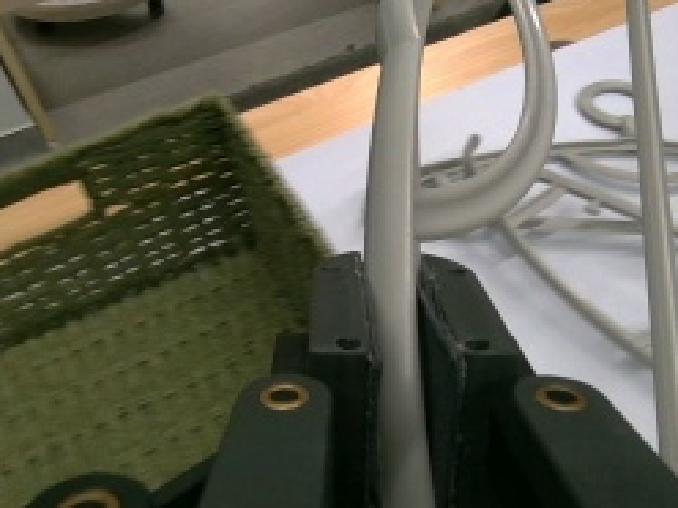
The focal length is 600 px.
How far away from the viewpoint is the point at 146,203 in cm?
34.1

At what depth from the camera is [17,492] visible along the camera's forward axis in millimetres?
293

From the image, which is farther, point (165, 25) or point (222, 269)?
point (165, 25)

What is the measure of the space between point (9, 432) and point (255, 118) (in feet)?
1.040

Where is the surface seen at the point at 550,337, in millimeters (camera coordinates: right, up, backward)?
(126, -50, -355)

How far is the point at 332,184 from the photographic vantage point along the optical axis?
445 millimetres

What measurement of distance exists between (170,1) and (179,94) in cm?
49.2

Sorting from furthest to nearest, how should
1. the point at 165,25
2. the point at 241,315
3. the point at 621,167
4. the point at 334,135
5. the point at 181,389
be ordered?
the point at 165,25 > the point at 334,135 > the point at 621,167 > the point at 241,315 > the point at 181,389

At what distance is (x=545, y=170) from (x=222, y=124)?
0.797 feet

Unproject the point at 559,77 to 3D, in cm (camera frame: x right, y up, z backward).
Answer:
(19.2, 15.4, -52.6)

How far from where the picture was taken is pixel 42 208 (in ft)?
1.434

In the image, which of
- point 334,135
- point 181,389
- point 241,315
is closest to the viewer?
point 181,389

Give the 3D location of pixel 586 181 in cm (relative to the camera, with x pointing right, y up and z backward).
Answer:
(18.0, 5.2, -43.5)

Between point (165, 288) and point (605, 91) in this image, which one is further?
point (605, 91)

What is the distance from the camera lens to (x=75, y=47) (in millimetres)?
1692

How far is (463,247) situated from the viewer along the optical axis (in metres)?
0.402

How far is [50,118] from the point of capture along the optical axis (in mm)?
1482

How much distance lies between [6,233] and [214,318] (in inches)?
6.97

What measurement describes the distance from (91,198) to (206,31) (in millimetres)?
1550

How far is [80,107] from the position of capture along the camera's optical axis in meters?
1.510

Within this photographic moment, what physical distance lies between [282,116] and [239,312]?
22.4cm

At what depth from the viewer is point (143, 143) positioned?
31.4 centimetres

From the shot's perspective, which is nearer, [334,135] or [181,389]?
[181,389]
